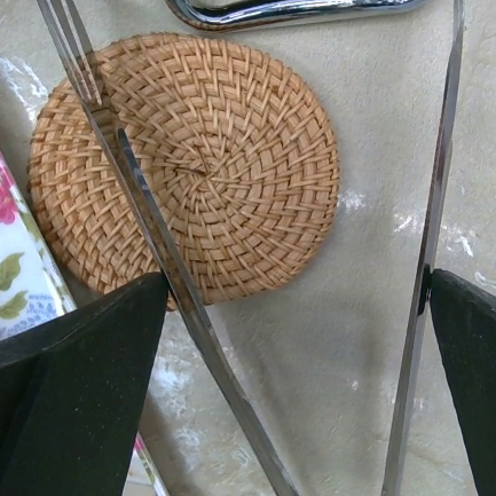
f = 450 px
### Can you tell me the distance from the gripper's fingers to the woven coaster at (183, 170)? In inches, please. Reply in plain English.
Roughly 2.3 inches.

